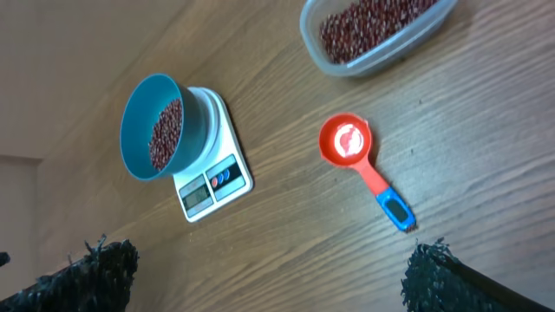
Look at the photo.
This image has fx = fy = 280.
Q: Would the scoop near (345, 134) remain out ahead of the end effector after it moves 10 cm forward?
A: yes
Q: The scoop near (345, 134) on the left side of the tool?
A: no
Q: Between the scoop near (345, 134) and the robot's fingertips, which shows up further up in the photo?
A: the scoop near (345, 134)
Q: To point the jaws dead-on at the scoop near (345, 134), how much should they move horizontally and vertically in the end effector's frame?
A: 8.5 cm to the right, 5.0 cm down
